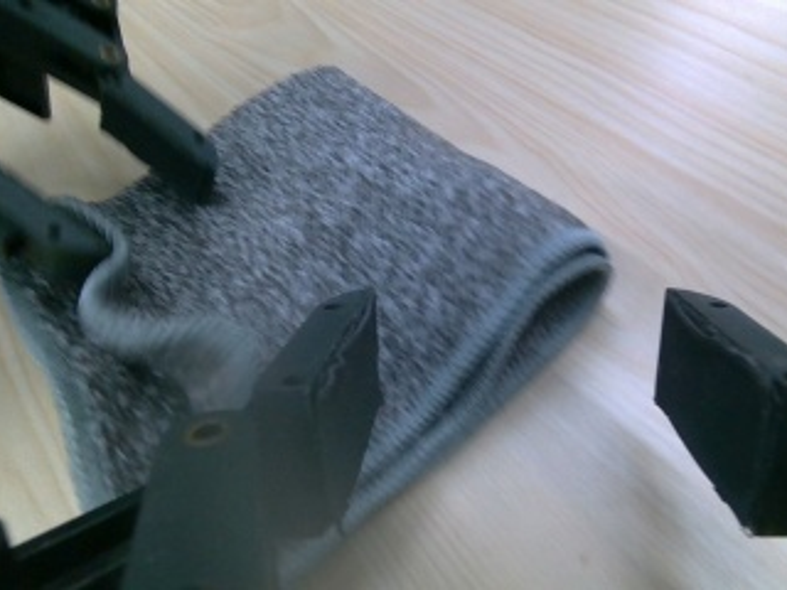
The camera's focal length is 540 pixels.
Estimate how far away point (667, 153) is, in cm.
18.5
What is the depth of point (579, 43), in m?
0.226
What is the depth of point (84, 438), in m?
0.128
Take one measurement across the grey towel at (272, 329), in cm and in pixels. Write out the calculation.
True size: about 13.2 cm
Opposite edges: (68, 444), (525, 188)
Apparent size = sqrt((525 - 68)^2 + (444 - 188)^2) = 524 px
